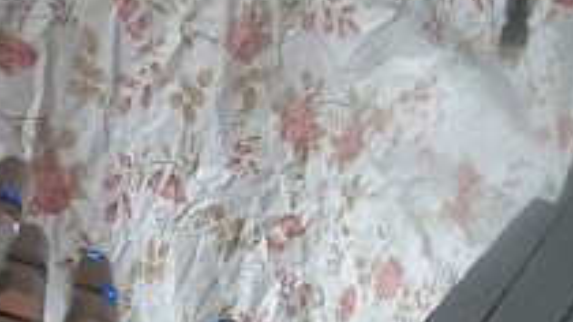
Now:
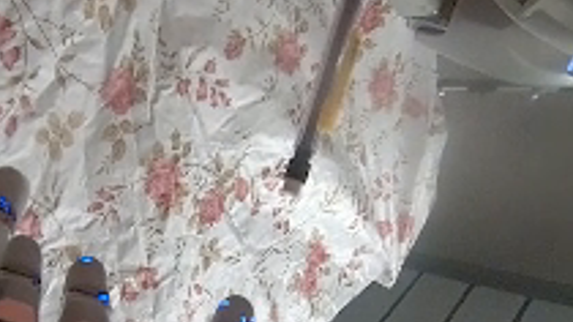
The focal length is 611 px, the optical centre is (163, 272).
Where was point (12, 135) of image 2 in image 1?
[147, 104]
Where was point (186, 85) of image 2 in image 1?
[312, 20]
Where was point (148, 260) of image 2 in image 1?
[292, 208]
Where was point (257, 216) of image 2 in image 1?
[400, 146]
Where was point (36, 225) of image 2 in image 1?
[180, 189]
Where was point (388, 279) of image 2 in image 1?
[552, 193]
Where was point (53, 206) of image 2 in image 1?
[192, 168]
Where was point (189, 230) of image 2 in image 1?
[330, 171]
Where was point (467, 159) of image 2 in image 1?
out of view
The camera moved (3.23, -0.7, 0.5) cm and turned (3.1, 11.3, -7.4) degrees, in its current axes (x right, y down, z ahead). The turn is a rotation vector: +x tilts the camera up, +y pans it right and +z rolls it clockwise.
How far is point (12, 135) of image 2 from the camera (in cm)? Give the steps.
Same point in image 1: (147, 104)
Lens distortion: small, but non-square pixels can throw off triangulation
Estimated depth: about 62.2 cm
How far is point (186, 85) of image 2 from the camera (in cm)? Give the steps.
Same point in image 1: (312, 20)
Lens distortion: small, but non-square pixels can throw off triangulation
Estimated depth: about 74.5 cm
